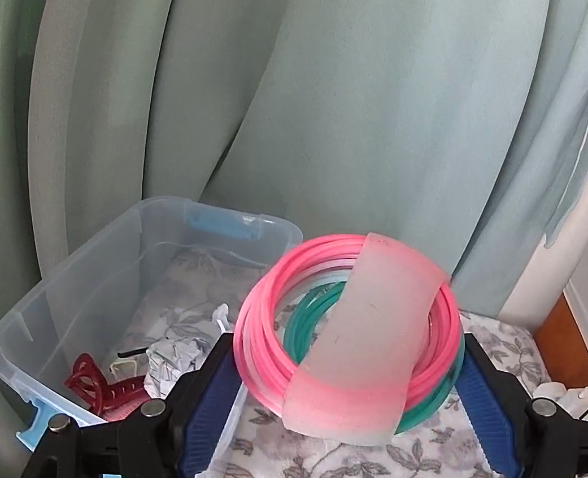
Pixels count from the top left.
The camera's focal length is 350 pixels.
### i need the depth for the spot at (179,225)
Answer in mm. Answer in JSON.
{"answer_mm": 429}

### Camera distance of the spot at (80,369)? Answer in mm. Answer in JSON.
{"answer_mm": 270}

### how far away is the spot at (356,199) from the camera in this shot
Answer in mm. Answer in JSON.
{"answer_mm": 472}

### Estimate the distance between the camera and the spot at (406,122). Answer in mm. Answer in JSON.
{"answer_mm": 404}

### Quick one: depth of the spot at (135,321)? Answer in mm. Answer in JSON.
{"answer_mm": 441}

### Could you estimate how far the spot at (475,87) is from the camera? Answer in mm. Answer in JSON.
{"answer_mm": 346}

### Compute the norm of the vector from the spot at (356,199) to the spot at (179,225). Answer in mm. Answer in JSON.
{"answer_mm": 240}

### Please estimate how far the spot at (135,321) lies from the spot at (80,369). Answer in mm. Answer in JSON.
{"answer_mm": 171}

